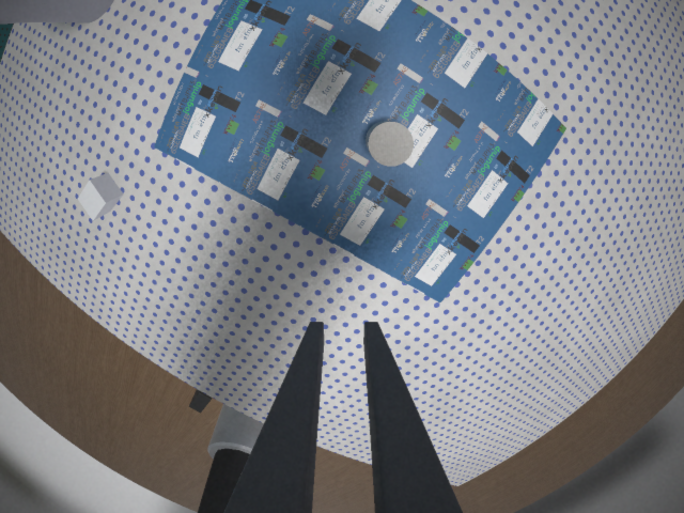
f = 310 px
Q1. Estimate depth: the book at (316, 107). Measure in cm.
A1. 17.5 centimetres

Q2. camera to the cube at (99, 196) longer than camera to the cap at (389, 143)?
A2. yes

Q3. What is the depth value of the point at (572, 290) (cm)?
A3. 24.5 centimetres

Q4. Is the point at (262, 387) or is the point at (419, 231) the farther one from the camera?
A4. the point at (262, 387)

Q5. Do you think the point at (521, 282) or the point at (200, 144) is closer to the camera?
A5. the point at (200, 144)

